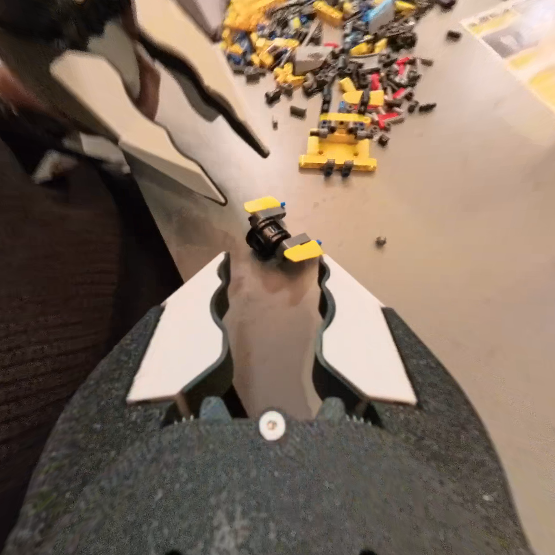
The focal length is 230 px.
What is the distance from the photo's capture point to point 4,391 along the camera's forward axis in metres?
0.101

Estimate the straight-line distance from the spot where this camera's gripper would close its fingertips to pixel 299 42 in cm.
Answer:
28.2

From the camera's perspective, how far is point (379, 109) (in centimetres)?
23.4

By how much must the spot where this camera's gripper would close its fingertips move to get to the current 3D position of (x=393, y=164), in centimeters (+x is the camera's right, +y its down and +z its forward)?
(11.0, -9.2, 6.8)

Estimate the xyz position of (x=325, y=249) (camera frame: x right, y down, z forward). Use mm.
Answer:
(40, -24, 198)

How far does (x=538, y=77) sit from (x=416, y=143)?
6.48 inches

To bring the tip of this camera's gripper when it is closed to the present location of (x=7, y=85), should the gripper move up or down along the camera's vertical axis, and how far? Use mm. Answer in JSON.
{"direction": "up", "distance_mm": 109}

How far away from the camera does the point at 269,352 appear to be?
0.175 metres

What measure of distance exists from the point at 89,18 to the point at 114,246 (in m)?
0.129

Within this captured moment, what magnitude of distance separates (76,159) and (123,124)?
0.126 metres

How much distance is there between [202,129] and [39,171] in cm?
14.7

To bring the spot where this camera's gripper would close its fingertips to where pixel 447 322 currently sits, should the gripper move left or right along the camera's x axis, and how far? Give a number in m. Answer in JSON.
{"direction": "right", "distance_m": 0.130}

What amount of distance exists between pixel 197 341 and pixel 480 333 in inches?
8.07

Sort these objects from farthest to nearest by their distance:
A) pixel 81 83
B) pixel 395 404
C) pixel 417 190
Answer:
pixel 417 190 → pixel 81 83 → pixel 395 404

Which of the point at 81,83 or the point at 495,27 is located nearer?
the point at 81,83

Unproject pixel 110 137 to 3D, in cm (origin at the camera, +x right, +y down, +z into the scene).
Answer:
(-9.1, -7.7, 12.7)

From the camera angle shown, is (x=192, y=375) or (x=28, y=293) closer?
(x=192, y=375)

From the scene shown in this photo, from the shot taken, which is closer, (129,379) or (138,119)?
(129,379)

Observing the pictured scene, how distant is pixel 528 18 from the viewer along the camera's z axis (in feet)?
0.886

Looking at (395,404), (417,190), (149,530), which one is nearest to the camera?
(149,530)

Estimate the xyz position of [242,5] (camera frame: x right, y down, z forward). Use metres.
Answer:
(-0.042, -0.323, 0.277)

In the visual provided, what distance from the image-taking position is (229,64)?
25.5 cm

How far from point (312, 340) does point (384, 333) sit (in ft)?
0.331

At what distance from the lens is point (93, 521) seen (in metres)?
0.039

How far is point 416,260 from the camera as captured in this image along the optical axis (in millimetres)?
193

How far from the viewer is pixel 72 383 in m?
0.124

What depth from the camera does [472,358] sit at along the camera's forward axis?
170mm
